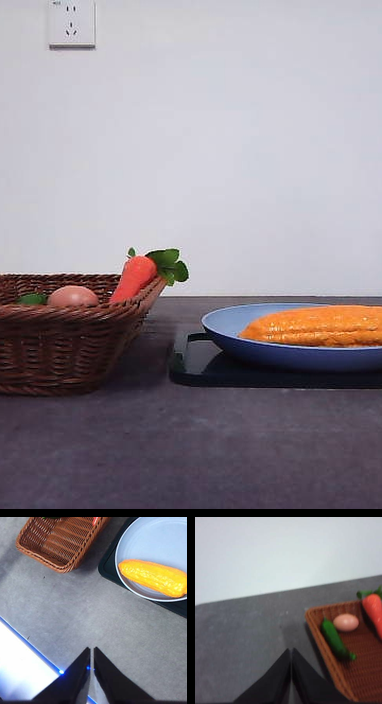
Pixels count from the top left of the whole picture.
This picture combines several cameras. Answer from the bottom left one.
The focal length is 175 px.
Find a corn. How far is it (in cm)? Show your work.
Pixel: (155, 577)
Edges: (151, 588), (158, 563)
Size in the image = √((158 − 151)² + (588 − 563)²) = 26 px
Actual size ≈ 4.6 cm
Distance = focal length × actual size ÷ size in the image = 175 × 4.6 ÷ 26 = 31.0 cm
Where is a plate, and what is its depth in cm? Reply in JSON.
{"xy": [139, 540], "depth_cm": 38.2}
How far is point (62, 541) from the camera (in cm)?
45.2
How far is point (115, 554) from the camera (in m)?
0.398
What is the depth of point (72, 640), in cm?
38.2
